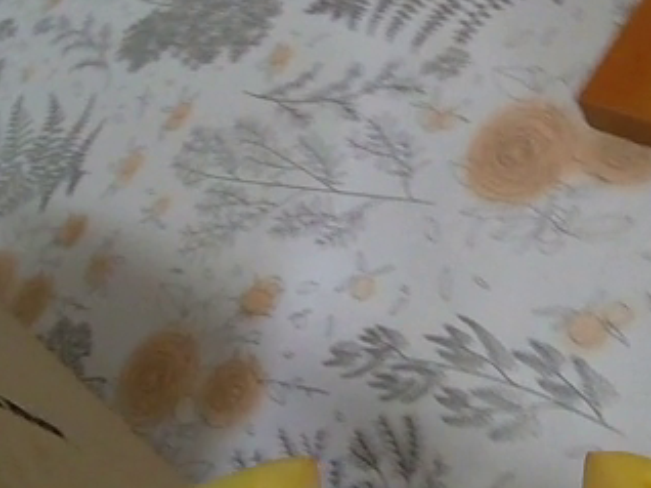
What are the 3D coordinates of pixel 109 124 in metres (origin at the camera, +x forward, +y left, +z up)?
(0.453, 0.116, 0.066)

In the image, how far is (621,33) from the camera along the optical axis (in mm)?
270

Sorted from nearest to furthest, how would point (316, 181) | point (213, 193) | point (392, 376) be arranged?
point (392, 376) < point (316, 181) < point (213, 193)

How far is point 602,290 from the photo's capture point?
25.1cm

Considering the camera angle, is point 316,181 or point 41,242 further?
point 41,242

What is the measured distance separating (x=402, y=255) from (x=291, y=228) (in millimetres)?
59

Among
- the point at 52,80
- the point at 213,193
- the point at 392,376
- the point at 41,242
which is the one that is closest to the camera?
the point at 392,376

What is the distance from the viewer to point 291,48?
15.71 inches

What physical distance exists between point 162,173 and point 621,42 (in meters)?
0.233

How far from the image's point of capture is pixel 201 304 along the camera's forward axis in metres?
0.348

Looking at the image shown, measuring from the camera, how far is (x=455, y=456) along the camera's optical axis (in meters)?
0.254

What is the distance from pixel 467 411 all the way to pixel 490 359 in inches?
0.71

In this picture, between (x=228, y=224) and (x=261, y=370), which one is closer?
(x=261, y=370)

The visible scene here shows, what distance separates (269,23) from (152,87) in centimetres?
7.7

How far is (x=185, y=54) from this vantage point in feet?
1.466

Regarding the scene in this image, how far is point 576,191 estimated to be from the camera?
0.272 m

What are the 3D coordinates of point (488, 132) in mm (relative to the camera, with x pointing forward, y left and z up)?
(307, -64, 44)

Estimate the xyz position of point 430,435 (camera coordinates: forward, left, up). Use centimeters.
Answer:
(26.2, -3.5, -6.2)

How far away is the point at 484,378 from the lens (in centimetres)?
26.1

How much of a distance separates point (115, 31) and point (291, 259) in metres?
0.244

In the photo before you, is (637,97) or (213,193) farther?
(213,193)

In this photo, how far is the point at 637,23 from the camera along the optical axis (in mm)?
269

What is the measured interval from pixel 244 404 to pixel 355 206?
87 millimetres
